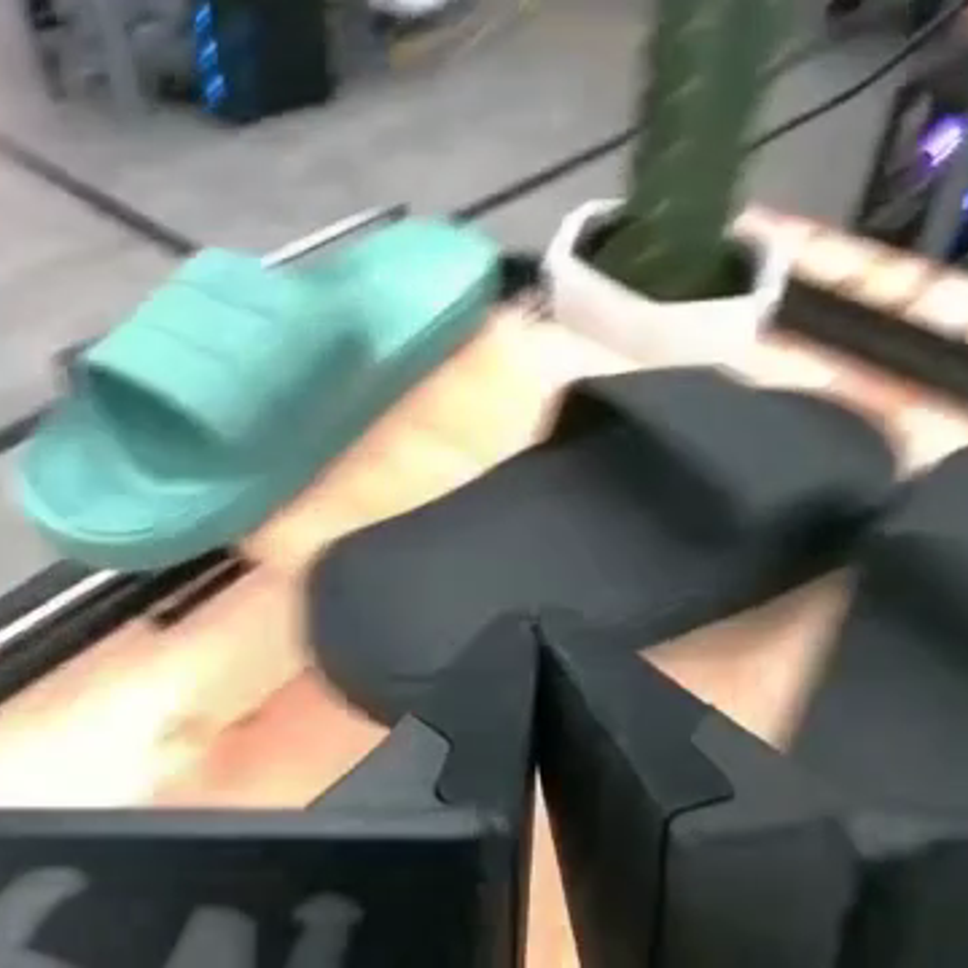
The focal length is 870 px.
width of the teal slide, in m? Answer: 0.098 m
